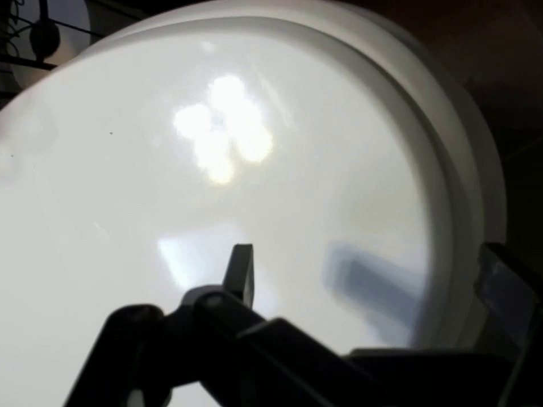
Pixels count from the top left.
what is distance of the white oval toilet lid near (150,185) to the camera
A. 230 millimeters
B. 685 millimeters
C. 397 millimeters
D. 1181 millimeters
A
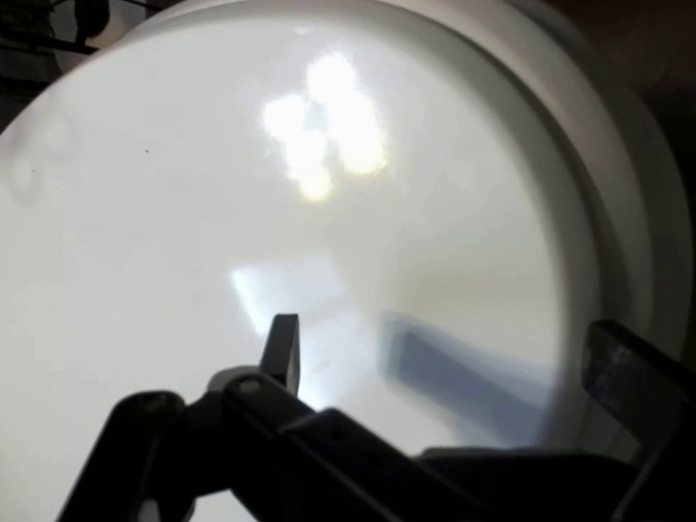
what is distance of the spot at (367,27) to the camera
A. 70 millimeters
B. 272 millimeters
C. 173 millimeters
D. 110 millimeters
C
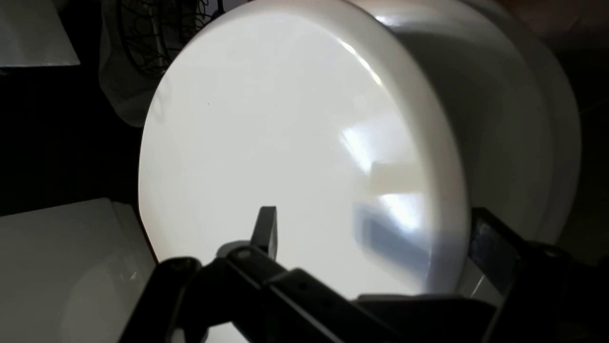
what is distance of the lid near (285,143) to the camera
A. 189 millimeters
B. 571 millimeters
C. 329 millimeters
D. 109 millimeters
A
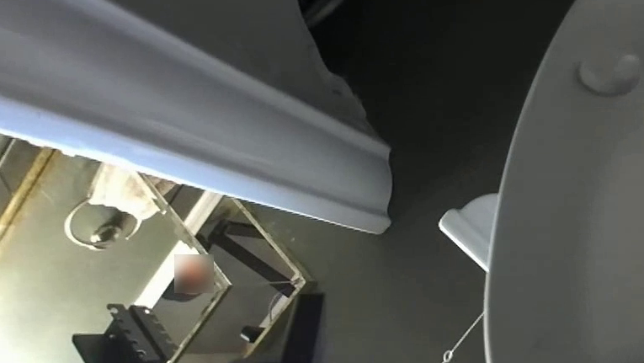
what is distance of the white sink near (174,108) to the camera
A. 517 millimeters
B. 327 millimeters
A
